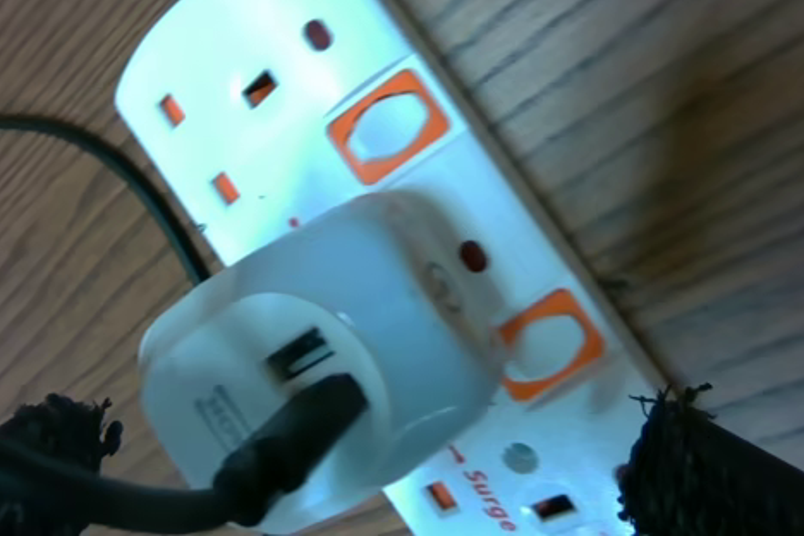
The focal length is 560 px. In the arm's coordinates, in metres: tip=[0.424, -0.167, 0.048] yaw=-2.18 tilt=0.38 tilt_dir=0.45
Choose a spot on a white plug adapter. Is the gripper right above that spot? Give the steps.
White plug adapter: pixel (346, 339)
Where the gripper would land: (371, 429)
Gap right in the picture: about -0.002 m
Gap up in the picture: about 0.019 m
Picture right, in the arm's axes = (cos(yaw), sin(yaw)) = (cos(-2.18), sin(-2.18)) = (-0.572, -0.820)
Picture up, in the arm's axes = (-sin(yaw), cos(yaw)) = (0.820, -0.572)
Move = gap right * picture right + gap up * picture up = -0.002 * (-0.572, -0.820) + 0.019 * (0.820, -0.572) = (0.017, -0.009) m
New position = tip + move = (0.424, -0.167) + (0.017, -0.009) = (0.441, -0.176) m
Length of the move = sqrt(0.017^2 + (-0.009)^2) = 0.019 m
Lined up (within 0.02 m)? 0.019 < 0.02, so yes
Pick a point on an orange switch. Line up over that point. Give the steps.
Orange switch: pixel (387, 134)
Where the gripper would land: (371, 429)
Gap right in the picture: about -0.008 m, ignoring height (the point only appears right of the landing spot because of the viewpoint)
Gap up in the picture: about 0.047 m
Picture right, in the arm's axes = (cos(yaw), sin(yaw)) = (cos(-2.18), sin(-2.18)) = (-0.572, -0.820)
Picture up, in the arm's axes = (-sin(yaw), cos(yaw)) = (0.820, -0.572)
Move = gap right * picture right + gap up * picture up = -0.008 * (-0.572, -0.820) + 0.047 * (0.820, -0.572) = (0.043, -0.020) m
New position = tip + move = (0.424, -0.167) + (0.043, -0.020) = (0.467, -0.187) m
Length of the move = sqrt(0.043^2 + (-0.020)^2) = 0.047 m
Lined up already (within 0.02 m)? 0.047 >= 0.02, so no
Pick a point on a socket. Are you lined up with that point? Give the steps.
Socket: pixel (256, 36)
Where the gripper would land: (371, 429)
Gap right in the picture: about -0.036 m
Gap up in the picture: about 0.066 m
Picture right, in the arm's axes = (cos(yaw), sin(yaw)) = (cos(-2.18), sin(-2.18)) = (-0.572, -0.820)
Picture up, in the arm's axes = (-sin(yaw), cos(yaw)) = (0.820, -0.572)
Move = gap right * picture right + gap up * picture up = -0.036 * (-0.572, -0.820) + 0.066 * (0.820, -0.572) = (0.075, -0.008) m
New position = tip + move = (0.424, -0.167) + (0.075, -0.008) = (0.499, -0.175) m
Length of the move = sqrt(0.075^2 + (-0.008)^2) = 0.075 m
Lined up (within 0.02 m)? 0.075 >= 0.02, so no
